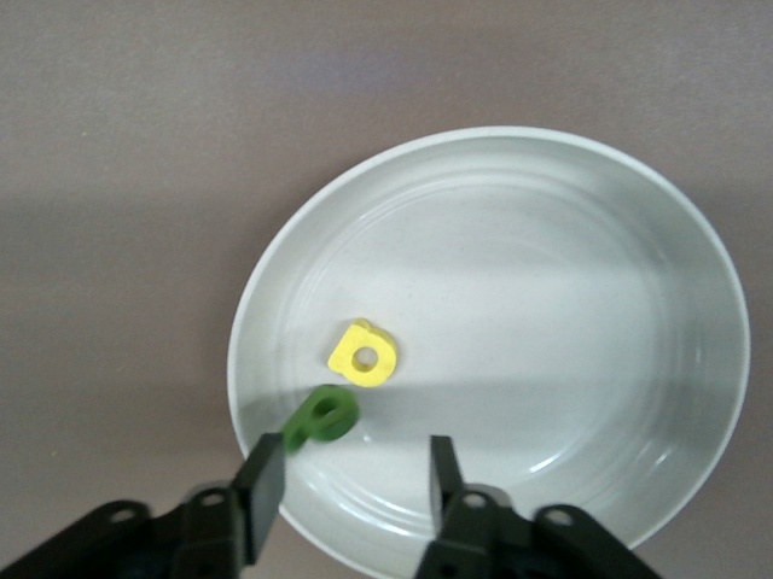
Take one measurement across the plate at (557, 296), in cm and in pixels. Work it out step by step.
Real size ≈ 19.2 cm
Edges: (229, 381), (745, 311)
Size in the image = sqrt((745 - 229)^2 + (381 - 311)^2) = 521 px
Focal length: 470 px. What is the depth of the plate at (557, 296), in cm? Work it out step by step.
Depth = focal length * real size / size in the image = 470 * 19.2 / 521 = 17.3 cm
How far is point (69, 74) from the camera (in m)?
0.170
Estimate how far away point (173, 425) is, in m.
0.212
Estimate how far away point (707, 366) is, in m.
0.182
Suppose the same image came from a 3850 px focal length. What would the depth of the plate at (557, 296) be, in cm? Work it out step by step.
Depth = focal length * real size / size in the image = 3850 * 19.2 / 521 = 141.9 cm
